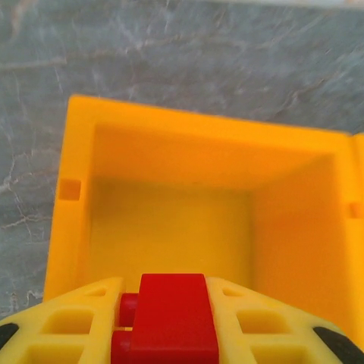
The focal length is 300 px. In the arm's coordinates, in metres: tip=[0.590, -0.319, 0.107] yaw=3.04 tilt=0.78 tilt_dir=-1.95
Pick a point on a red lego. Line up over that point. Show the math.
Red lego: at (171, 322)
Spot straight below the gripper: (163, 292)
Offset right in the picture ≈ -0.004 m
Offset up in the picture ≈ -0.005 m
Picture right, in the arm's axes = (cos(yaw), sin(yaw)) = (cos(3.04), sin(3.04)) = (-0.995, 0.101)
Picture up, in the arm's axes = (-sin(yaw), cos(yaw)) = (-0.101, -0.995)
Move = offset right * picture right + offset up * picture up = -0.004 * (-0.995, 0.101) + (-0.005) * (-0.101, -0.995) = (0.004, 0.005) m
New position = tip + move = (0.590, -0.319) + (0.004, 0.005) = (0.594, -0.314) m
Length of the move = sqrt(0.004^2 + 0.005^2) = 0.006 m
Already lined up (within 0.02 m)? 0.006 < 0.02, so yes
